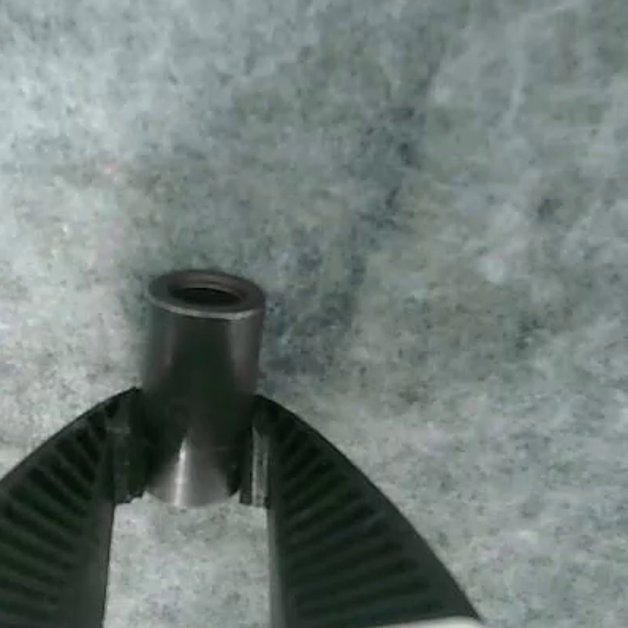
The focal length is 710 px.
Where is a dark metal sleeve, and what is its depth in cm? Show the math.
Position in the image: (201, 359)
Edges: (191, 504), (209, 271)
Apparent span = √((209 - 191)² + (504 - 271)²) = 234 px
Physical span ≈ 3.8 cm
Distance = focal length × physical span / apparent span = 710 × 3.8 / 234 = 11.5 cm
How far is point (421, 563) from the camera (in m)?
0.087
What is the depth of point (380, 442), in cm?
12.8
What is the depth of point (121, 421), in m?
0.113
